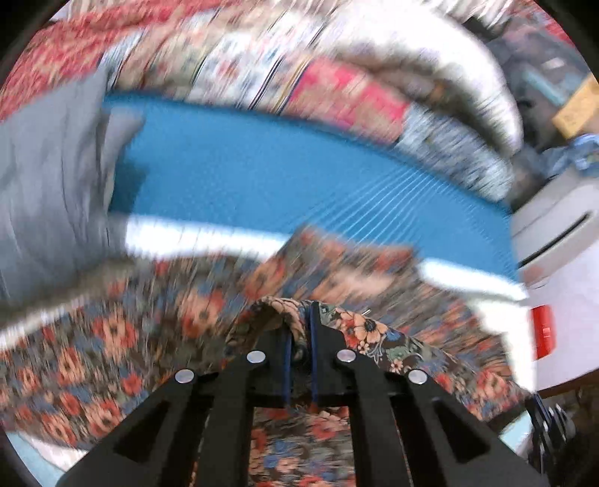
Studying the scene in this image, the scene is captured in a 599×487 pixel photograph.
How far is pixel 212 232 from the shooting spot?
24.6 cm

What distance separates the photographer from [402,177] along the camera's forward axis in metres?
0.410

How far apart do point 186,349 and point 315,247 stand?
0.520ft

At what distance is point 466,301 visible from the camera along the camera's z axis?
0.293 m

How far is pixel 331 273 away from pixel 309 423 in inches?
5.83

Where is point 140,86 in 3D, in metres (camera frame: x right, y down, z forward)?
(-0.341, -0.360, 0.303)

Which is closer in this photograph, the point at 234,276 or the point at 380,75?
the point at 234,276

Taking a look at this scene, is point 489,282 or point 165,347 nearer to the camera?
point 165,347

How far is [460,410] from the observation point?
0.045 m

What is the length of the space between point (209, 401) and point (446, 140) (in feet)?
2.150

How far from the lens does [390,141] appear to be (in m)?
0.427

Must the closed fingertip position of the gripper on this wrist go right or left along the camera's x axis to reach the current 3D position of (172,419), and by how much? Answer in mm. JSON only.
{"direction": "left", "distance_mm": 35}

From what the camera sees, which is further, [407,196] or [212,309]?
[407,196]

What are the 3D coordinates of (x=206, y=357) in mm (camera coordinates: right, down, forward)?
(-82, 90, 178)

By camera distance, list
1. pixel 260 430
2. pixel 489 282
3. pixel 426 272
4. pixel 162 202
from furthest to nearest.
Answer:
pixel 489 282, pixel 426 272, pixel 162 202, pixel 260 430

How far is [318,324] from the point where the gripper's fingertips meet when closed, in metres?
0.035

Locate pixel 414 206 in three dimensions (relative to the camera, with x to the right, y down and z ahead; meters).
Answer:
(0.208, -0.088, 0.378)

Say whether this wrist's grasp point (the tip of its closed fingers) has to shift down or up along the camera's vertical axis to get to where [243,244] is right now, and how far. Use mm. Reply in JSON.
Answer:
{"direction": "up", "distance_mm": 46}

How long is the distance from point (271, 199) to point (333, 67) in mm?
341

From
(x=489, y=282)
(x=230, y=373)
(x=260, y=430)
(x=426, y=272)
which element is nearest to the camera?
(x=230, y=373)

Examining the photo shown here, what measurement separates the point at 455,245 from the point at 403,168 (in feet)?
0.626

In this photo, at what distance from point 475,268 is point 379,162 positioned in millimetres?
287

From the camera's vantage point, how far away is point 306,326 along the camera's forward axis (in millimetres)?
98

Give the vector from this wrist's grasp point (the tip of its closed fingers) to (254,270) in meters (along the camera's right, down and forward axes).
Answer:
(-0.044, -0.020, 0.090)

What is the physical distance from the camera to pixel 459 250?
0.368 m

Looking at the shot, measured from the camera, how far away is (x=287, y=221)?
0.284 meters

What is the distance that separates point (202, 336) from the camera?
186mm
